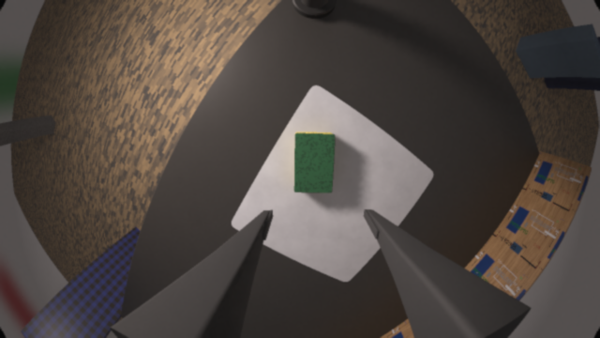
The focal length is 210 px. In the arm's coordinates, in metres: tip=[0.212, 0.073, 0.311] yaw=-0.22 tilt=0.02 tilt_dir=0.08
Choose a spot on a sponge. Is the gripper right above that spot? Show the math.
Sponge: at (314, 161)
Going straight down, the gripper lands at: (308, 154)
Offset right in the picture ~ 0.011 m
Offset up in the picture ~ -0.015 m
Picture right, in the arm's axes = (cos(yaw), sin(yaw)) = (cos(-0.22), sin(-0.22)) = (0.976, -0.218)
Picture up, in the arm's axes = (-sin(yaw), cos(yaw)) = (0.218, 0.976)
Move = offset right * picture right + offset up * picture up = 0.011 * (0.976, -0.218) + (-0.015) * (0.218, 0.976) = (0.007, -0.017) m
Goal = tip + move = (0.212, 0.073) + (0.007, -0.017) = (0.219, 0.056) m
Length of the move = sqrt(0.007**2 + (-0.017)**2) = 0.018 m
Lined up (within 0.02 m)? 0.018 < 0.02, so yes
